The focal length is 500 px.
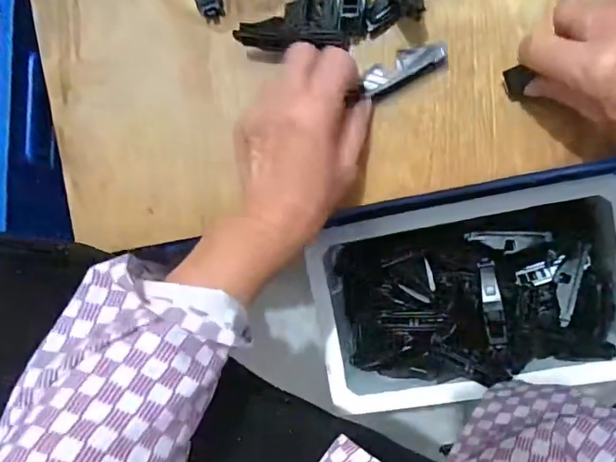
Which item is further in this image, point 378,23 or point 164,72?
point 164,72

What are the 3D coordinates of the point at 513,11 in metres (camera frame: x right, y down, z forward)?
(0.144, -0.153, 0.349)

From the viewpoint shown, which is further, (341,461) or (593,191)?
(593,191)

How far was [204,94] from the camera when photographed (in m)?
0.40

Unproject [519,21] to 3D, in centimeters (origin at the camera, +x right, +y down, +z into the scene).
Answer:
(14.8, -14.6, 34.8)

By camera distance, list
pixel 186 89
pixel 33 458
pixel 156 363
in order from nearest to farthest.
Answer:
pixel 33 458
pixel 156 363
pixel 186 89

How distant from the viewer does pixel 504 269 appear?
47.4 cm

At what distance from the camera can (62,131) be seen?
43.0 cm

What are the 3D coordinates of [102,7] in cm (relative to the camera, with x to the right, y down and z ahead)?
(-15.8, -17.4, 42.3)

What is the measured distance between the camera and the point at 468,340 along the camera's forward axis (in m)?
0.47

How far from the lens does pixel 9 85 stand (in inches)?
18.32

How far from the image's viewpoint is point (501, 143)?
351 mm

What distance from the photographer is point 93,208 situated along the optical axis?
0.43m

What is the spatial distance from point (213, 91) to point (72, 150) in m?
0.13

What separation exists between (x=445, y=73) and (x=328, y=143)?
11.3 cm

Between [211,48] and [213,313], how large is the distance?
8.71 inches

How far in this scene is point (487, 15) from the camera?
0.35 meters

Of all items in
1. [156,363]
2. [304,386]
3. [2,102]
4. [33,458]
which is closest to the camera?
[33,458]

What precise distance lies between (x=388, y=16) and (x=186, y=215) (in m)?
0.21

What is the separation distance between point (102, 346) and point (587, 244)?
0.40 metres

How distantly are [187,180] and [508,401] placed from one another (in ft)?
1.00

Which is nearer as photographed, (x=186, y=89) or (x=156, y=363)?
(x=156, y=363)

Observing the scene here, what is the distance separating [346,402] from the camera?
0.48 m
